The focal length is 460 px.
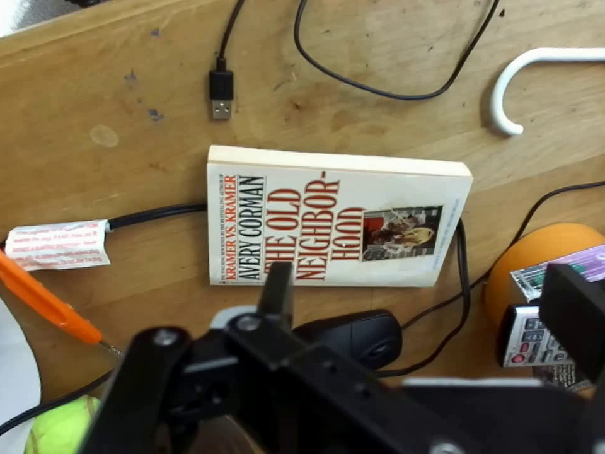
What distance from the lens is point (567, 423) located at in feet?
0.27

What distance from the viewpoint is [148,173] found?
32.3 centimetres

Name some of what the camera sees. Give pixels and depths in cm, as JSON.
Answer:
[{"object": "black mouse", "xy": [357, 337], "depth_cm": 37.8}, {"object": "white book", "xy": [300, 214], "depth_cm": 31.7}]

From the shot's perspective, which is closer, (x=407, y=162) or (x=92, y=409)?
(x=407, y=162)

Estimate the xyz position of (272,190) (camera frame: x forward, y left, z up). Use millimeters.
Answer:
(304, 19, 24)

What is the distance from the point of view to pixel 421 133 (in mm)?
326

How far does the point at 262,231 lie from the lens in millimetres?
324

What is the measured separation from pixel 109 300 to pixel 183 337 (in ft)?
0.95

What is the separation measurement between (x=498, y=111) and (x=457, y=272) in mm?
140

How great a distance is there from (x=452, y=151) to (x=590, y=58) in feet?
0.35

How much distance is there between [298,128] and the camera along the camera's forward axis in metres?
0.32

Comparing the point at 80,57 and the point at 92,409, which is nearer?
the point at 80,57

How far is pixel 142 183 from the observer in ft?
1.07

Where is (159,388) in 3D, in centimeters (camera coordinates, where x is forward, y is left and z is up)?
(9.3, 2.8, -3.2)

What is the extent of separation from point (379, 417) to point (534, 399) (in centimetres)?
3.6

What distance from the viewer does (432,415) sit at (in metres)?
0.07

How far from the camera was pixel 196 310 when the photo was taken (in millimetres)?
381

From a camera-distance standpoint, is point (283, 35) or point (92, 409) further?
point (92, 409)
